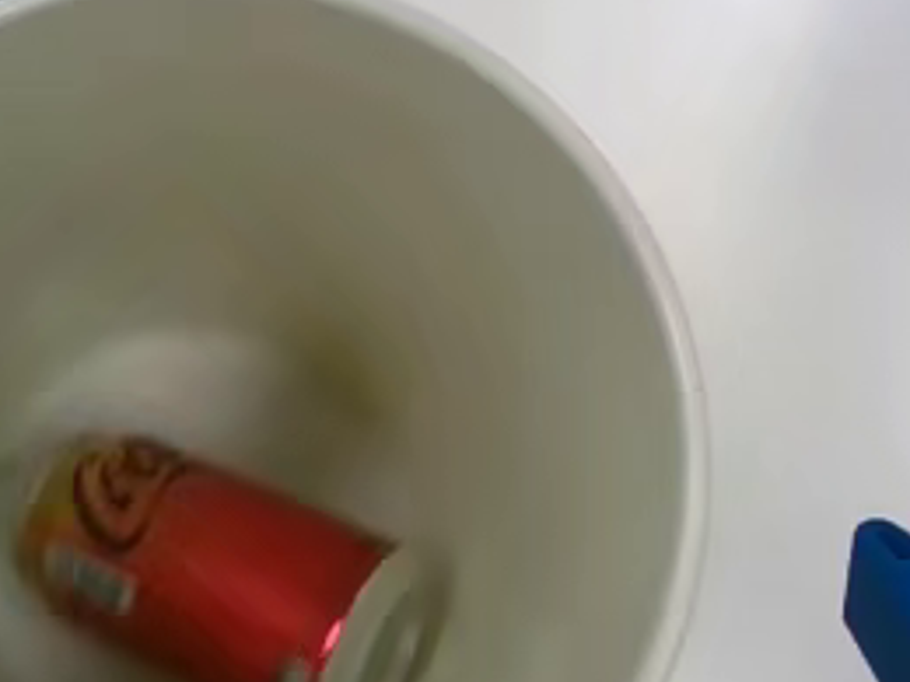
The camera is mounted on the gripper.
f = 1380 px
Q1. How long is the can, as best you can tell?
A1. ~12.1 centimetres.

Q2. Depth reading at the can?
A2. ~36.7 centimetres.

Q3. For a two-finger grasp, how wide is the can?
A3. ~5.7 centimetres.

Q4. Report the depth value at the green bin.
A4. ~31.8 centimetres.

